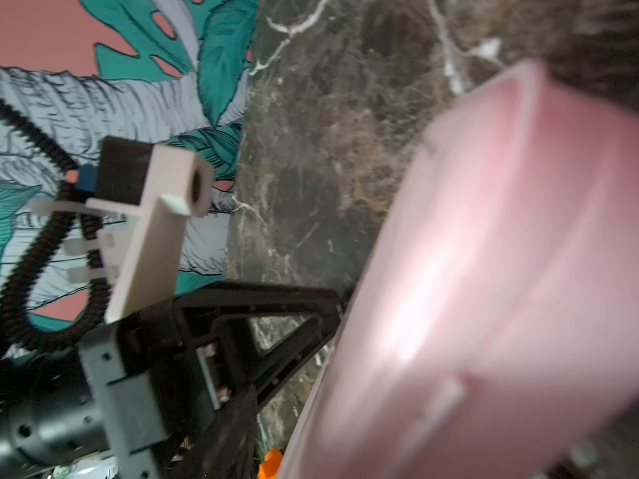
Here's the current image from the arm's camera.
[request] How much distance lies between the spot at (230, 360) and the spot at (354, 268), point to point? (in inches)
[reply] 3.2 in
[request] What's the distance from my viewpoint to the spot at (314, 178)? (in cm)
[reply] 20.7 cm
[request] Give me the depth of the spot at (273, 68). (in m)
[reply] 0.291 m
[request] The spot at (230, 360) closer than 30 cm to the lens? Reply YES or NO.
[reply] YES
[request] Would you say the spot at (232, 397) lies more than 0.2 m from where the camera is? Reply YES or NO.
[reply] NO
